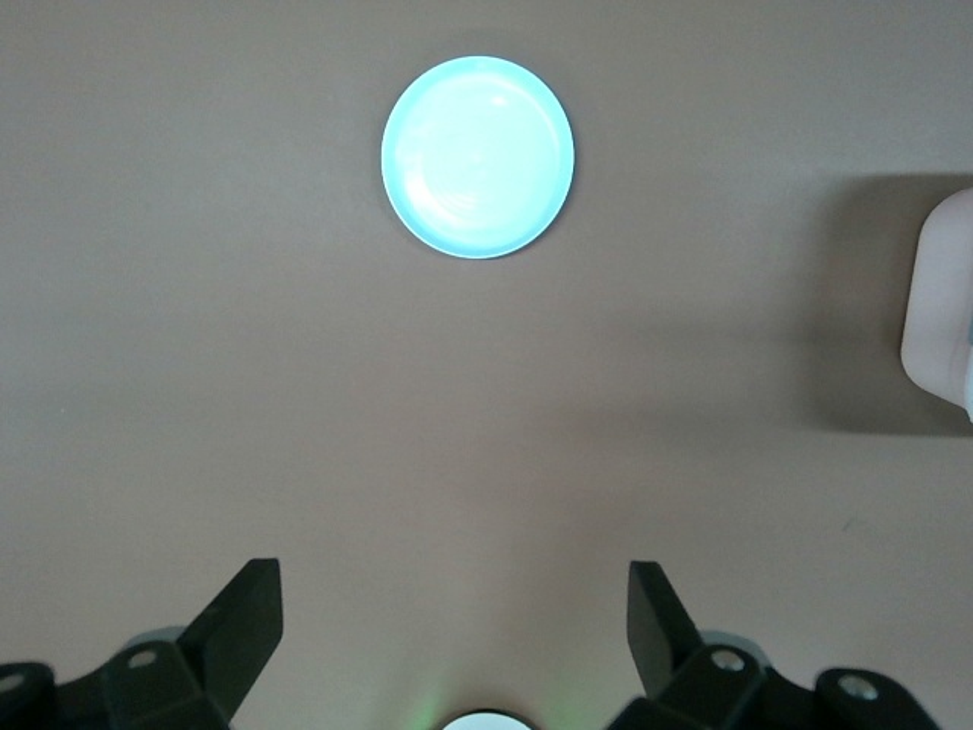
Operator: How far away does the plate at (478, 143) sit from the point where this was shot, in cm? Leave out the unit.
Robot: 57.1
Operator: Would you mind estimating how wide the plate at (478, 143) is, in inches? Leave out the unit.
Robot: 7.3
